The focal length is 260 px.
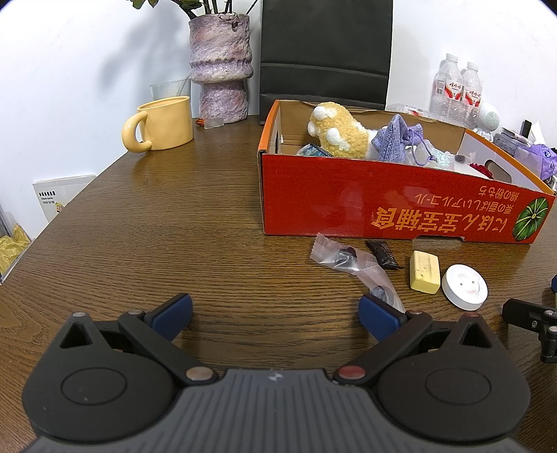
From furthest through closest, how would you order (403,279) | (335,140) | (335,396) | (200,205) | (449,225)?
(335,140), (200,205), (449,225), (403,279), (335,396)

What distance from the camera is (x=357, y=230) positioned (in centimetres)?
20.1

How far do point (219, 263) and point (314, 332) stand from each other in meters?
0.09

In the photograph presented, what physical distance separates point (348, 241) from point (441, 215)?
0.274 ft

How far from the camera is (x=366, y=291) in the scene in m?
0.17

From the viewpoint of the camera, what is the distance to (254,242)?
0.20 m

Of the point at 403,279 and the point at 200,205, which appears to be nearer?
the point at 403,279

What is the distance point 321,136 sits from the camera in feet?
0.98

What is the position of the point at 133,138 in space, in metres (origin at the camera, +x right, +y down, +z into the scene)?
(-0.218, -0.145, 0.334)

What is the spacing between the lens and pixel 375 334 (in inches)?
4.55

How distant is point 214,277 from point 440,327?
142mm

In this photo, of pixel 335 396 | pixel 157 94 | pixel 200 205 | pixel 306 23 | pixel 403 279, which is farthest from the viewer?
pixel 157 94

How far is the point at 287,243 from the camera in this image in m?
0.20

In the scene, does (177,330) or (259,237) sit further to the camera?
(259,237)

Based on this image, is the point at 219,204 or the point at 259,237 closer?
the point at 259,237

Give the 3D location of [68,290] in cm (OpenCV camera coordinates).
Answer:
(-16.8, 4.5, 15.6)

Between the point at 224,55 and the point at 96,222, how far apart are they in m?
0.37

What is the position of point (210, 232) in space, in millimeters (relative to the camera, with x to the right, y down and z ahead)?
(-56, -1, 215)

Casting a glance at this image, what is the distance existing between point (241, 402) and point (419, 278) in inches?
5.95

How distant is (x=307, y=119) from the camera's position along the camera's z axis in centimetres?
35.4

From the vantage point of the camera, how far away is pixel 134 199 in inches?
10.34

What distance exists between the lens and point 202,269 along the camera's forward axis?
181 millimetres

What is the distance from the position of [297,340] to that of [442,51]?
2.360 feet
